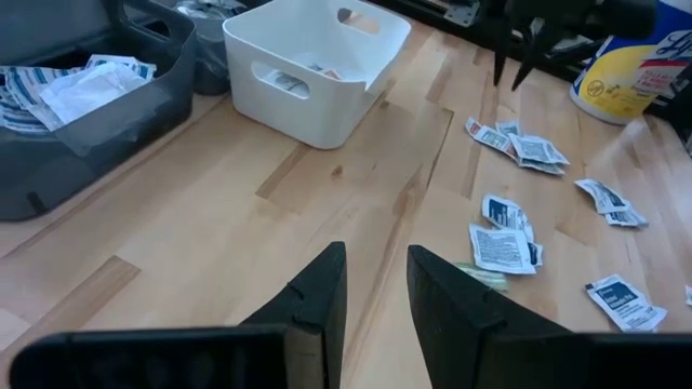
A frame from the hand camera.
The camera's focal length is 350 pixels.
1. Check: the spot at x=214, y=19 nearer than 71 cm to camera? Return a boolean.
true
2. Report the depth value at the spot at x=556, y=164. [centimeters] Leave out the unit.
44.1
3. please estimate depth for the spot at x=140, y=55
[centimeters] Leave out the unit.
35.8
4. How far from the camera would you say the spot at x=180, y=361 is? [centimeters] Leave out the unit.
3.6
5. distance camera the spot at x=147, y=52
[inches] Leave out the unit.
13.8
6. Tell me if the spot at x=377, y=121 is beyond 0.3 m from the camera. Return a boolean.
true
